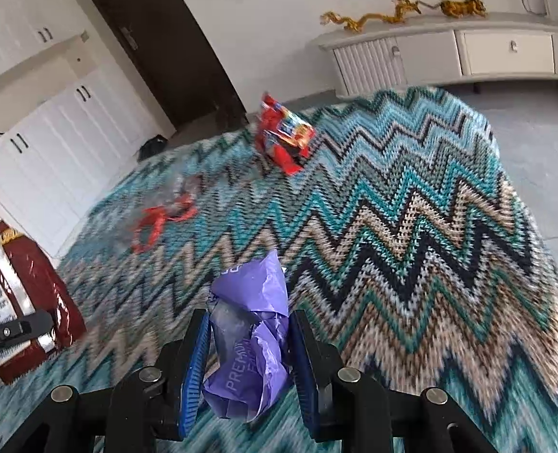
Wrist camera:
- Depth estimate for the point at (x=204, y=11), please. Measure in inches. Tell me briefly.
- About 51.5 inches.
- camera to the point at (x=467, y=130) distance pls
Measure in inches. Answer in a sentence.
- Its depth is about 9.8 inches.
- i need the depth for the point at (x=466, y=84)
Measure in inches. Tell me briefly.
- Estimated at 47.9 inches.
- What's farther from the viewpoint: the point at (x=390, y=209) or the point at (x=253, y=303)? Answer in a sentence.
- The point at (x=390, y=209) is farther.
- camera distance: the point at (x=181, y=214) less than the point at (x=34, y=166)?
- yes
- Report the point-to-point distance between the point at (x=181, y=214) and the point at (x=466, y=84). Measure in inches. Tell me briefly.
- About 63.7 inches apart.
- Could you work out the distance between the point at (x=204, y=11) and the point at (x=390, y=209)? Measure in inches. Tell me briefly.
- 66.5 inches or so.
